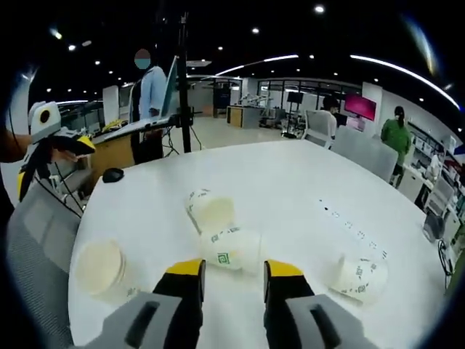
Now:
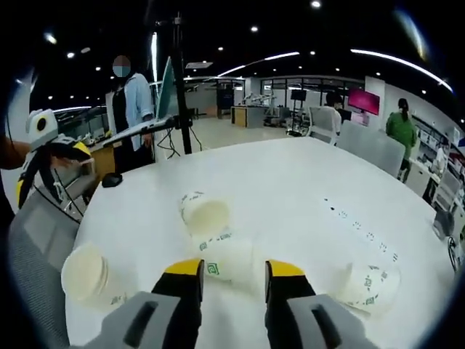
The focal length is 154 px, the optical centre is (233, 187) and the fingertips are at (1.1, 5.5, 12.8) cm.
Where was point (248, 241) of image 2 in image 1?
[256, 234]
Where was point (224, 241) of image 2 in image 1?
[234, 234]
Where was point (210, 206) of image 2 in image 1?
[218, 203]
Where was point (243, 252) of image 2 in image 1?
[252, 244]
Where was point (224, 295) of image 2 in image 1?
[234, 285]
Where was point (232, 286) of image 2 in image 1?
[242, 275]
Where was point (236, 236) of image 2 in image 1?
[244, 229]
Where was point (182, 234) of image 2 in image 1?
[189, 230]
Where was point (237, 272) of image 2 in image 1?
[246, 262]
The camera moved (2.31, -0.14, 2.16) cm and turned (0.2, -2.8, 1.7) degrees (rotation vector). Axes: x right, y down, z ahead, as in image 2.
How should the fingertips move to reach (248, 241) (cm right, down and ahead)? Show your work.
Same point in image 1: (256, 234)
Lens distortion: small
Without the rotation = (256, 234) rotated by (-0.2, 2.8, -1.7) degrees = (265, 234)
Shift in x = 265 − 248 = 17 px
Pixels from centre = 265 − 233 = 32 px
Depth = (focal length × move right − pixels from centre × move ahead) ÷ shift = (154 × 2.31 − 32 × 2.16) ÷ 17 = (355.74 − 69.12) ÷ 17 = 286.62 ÷ 17 = 16.9 cm
Right of the camera ≈ 1.7 cm
Down from the camera ≈ 6.2 cm
From the fingertips = (right, down, depth) − fingertips = (1.7, 6.2, 16.9) − (1.1, 5.5, 12.8) = (0.6, 0.7, 4.1) cm
Between the fingers? no
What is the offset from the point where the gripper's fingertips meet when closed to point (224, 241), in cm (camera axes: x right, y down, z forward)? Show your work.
Same point in image 1: (234, 234)
Lens distortion: small
Without the rotation = (234, 234) rotated by (-0.2, 2.8, -1.7) degrees = (243, 235)
Shift in x = 243 − 224 = 19 px
Pixels from centre = 243 − 233 = 10 px
Depth = (focal length × move right − pixels from centre × move ahead) ÷ shift = (154 × 2.31 − 10 × 2.16) ÷ 19 = (355.74 − 21.6) ÷ 19 = 334.14 ÷ 19 = 17.6 cm
Right of the camera ≈ -1.1 cm
Down from the camera ≈ 6.5 cm
From the fingertips = (right, down, depth) − fingertips = (-1.1, 6.5, 17.6) − (1.1, 5.5, 12.8) = (-2.2, 1.0, 4.8) cm
Between the fingers? no
